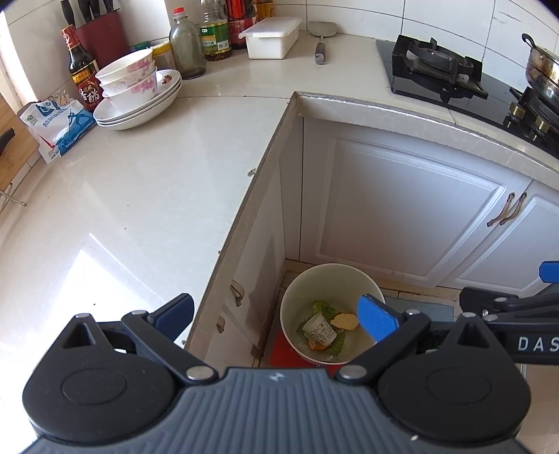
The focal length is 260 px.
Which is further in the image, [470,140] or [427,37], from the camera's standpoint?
[427,37]

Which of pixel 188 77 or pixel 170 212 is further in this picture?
pixel 188 77

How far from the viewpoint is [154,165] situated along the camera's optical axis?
31.9 cm

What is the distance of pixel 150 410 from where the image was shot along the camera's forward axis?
4.3 centimetres

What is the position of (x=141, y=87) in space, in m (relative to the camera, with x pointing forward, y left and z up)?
(0.341, 0.226, 0.247)

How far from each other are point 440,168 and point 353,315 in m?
0.48

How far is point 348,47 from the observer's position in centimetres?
57.3

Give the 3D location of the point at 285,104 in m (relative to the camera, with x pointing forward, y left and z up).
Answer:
(0.380, -0.015, 0.210)

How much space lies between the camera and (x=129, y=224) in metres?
0.27

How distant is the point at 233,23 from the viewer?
0.51 meters

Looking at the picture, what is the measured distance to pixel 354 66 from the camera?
48.1cm

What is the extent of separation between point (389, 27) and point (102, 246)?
981 mm

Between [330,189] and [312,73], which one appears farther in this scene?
[330,189]

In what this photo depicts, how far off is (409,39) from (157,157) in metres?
0.67

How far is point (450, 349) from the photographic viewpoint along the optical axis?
6.1cm

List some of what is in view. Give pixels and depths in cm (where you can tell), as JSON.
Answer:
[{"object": "bag", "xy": [56, 129]}, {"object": "countertop", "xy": [139, 195], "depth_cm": 29.0}]

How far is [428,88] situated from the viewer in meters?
0.41

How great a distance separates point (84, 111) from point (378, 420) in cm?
63.3
